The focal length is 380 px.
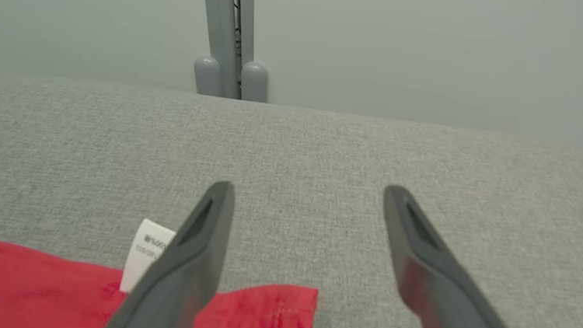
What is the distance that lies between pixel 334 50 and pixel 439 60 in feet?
0.463

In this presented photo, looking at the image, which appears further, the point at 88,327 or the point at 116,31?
the point at 116,31

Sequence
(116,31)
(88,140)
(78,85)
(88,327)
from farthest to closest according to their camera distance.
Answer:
(116,31)
(78,85)
(88,140)
(88,327)

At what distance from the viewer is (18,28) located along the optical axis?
0.559 metres

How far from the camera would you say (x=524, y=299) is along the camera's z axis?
171 mm

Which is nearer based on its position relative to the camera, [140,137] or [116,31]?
[140,137]

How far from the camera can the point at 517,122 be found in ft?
1.776

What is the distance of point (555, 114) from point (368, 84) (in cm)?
27.5

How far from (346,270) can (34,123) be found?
212 millimetres

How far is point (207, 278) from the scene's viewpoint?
8.2 centimetres

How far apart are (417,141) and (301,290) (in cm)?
16.3

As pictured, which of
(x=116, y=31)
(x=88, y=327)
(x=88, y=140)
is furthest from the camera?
(x=116, y=31)

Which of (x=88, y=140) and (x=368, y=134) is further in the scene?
(x=368, y=134)

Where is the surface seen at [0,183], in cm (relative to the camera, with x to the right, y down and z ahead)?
(-15.0, 1.0, 19.9)

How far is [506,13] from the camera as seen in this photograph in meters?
0.444

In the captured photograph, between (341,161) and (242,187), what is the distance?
0.214 feet

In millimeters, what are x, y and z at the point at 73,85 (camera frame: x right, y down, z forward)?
(-165, -60, 295)

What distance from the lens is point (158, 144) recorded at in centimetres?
23.5

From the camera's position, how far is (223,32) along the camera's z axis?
525 millimetres

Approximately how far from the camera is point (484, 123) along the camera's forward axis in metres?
0.552

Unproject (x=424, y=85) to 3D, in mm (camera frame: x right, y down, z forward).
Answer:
(187, -111, 527)

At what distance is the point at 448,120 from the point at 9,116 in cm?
52.0

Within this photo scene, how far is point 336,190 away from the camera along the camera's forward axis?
0.215m
